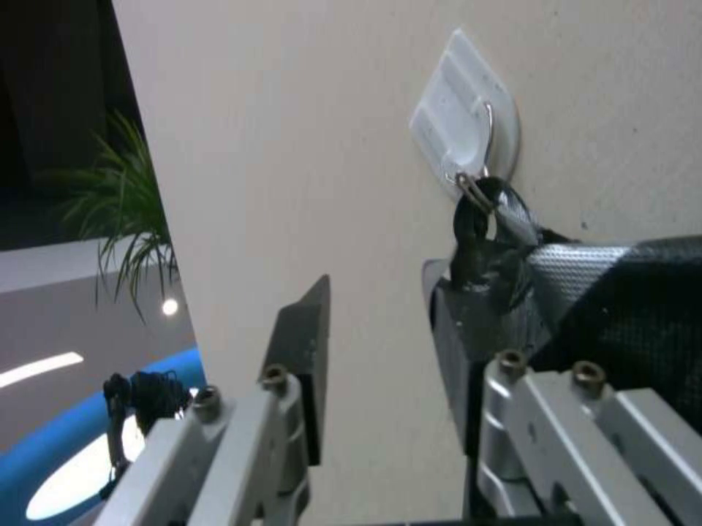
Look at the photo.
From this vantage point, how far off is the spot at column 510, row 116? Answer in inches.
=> 5.9 in
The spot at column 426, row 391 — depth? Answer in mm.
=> 214 mm
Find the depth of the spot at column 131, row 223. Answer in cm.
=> 126.8 cm
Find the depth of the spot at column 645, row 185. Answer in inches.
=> 4.6 in
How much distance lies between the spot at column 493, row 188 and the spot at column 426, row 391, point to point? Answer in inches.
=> 4.2 in
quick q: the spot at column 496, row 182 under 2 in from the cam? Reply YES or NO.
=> NO
